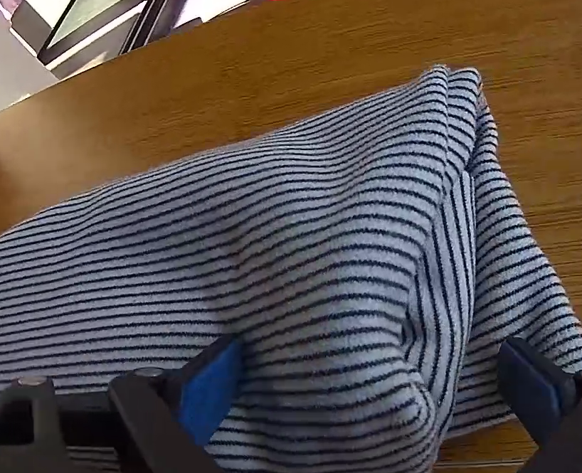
Which is more close to camera, point (405, 203) or point (180, 278)? Answer in a sentence. Between point (405, 203) and point (180, 278), the lens is nearest to point (405, 203).
i need the depth for point (128, 343)
Answer in a sentence. Along the camera's viewing axis, point (128, 343) is 14.6 cm out.
What distance separates point (67, 188) from the camera? Answer in a sentence. Point (67, 188) is at a depth of 32.2 cm.
Is it more than 9.4 cm from the camera to point (504, 87)? Return a boolean. True
